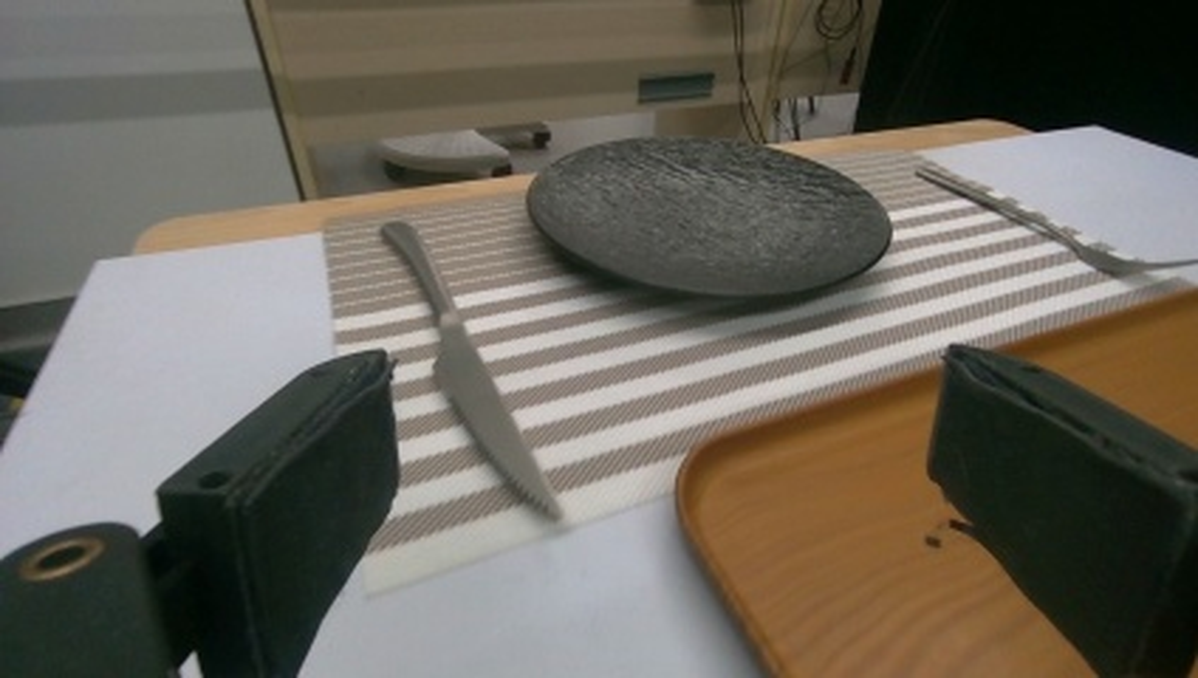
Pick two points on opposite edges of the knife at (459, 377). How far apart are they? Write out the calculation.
Real size ~ 2.0 cm
Edge pixels: (442, 387), (484, 365)
Apparent size = sqrt((484 - 442)**2 + (387 - 365)**2) = 47 px
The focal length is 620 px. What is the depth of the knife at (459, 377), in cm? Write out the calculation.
Distance from the camera = focal length * real size / apparent size = 620 * 2.0 / 47 = 26.4 cm
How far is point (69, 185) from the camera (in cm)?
110.9
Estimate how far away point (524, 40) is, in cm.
132.7
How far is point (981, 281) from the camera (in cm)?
33.6
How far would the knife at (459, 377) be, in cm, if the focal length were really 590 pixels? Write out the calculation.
Distance from the camera = focal length * real size / apparent size = 590 * 2.0 / 47 = 25.1 cm
